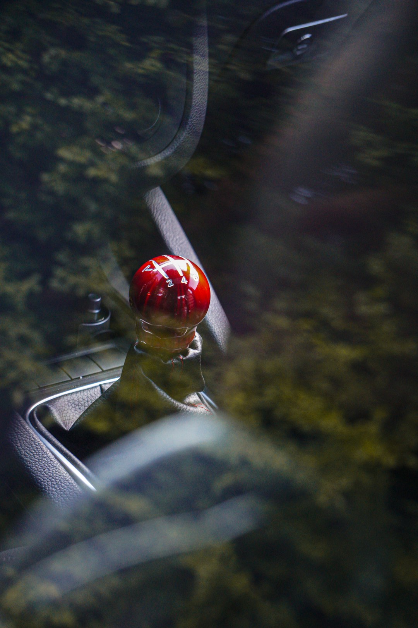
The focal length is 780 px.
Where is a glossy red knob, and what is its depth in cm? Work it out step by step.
Pixel: (168, 301)
Edge pixels: (164, 349), (174, 255)
Apparent size = sqrt((174 - 164)^2 + (349 - 255)^2) = 95 px
True size ≈ 5.7 cm
Distance from the camera = focal length * true size / apparent size = 780 * 5.7 / 95 = 46.8 cm
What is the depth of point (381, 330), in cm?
38.2
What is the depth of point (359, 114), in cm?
41.1
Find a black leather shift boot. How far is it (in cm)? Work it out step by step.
Pixel: (152, 388)
Edge pixels: (72, 425), (201, 368)
Apparent size = sqrt((201 - 72)^2 + (425 - 368)^2) = 141 px
True size ≈ 9.0 cm
Distance from the camera = focal length * true size / apparent size = 780 * 9.0 / 141 = 49.8 cm
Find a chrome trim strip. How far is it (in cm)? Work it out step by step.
Pixel: (52, 446)
Edge pixels: (63, 392), (82, 486)
Apparent size = sqrt((82 - 63)^2 + (486 - 392)^2) = 96 px
True size ≈ 7.0 cm
Distance from the camera = focal length * true size / apparent size = 780 * 7.0 / 96 = 56.9 cm
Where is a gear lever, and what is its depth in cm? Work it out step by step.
Pixel: (160, 345)
Edge pixels: (139, 426), (183, 257)
Apparent size = sqrt((183 - 139)^2 + (426 - 257)^2) = 175 px
True size ≈ 10.9 cm
Distance from the camera = focal length * true size / apparent size = 780 * 10.9 / 175 = 48.6 cm
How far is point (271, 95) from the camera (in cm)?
47.5
